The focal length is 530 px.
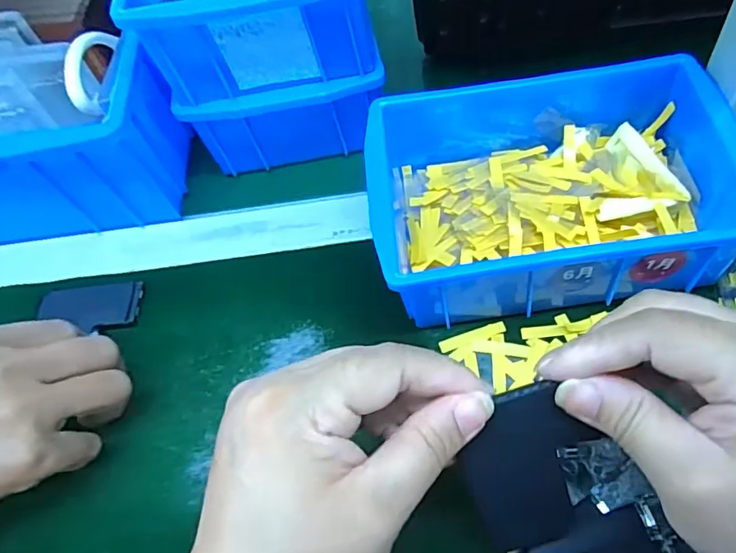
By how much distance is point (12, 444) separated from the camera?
251 mm

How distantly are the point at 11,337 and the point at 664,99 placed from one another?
378 mm

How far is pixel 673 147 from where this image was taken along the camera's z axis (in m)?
0.320

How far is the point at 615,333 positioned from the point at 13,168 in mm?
339

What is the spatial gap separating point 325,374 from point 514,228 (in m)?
0.182

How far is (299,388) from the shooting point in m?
0.157

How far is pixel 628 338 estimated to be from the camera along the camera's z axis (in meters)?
0.154

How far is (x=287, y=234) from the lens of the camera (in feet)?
1.222

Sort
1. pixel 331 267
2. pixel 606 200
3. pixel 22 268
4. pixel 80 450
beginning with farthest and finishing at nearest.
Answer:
1. pixel 22 268
2. pixel 331 267
3. pixel 606 200
4. pixel 80 450

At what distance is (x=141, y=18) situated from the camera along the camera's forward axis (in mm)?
315

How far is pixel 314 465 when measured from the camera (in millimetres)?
151

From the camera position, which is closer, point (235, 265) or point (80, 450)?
point (80, 450)

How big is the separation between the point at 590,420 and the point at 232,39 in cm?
28.5

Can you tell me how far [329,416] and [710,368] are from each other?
113mm

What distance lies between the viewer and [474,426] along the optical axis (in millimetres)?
171

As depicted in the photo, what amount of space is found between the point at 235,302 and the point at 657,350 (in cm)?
26.3

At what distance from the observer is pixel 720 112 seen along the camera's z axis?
0.882 ft

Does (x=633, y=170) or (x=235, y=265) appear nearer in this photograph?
(x=633, y=170)

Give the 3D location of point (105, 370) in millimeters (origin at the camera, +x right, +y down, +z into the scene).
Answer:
(-126, 49, 289)

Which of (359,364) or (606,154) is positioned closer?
(359,364)

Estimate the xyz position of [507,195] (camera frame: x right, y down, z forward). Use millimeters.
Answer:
(85, -47, 314)

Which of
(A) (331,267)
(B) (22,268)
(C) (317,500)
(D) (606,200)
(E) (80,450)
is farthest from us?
(B) (22,268)

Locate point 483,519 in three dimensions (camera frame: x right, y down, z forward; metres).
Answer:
(0.046, 0.097, 0.198)
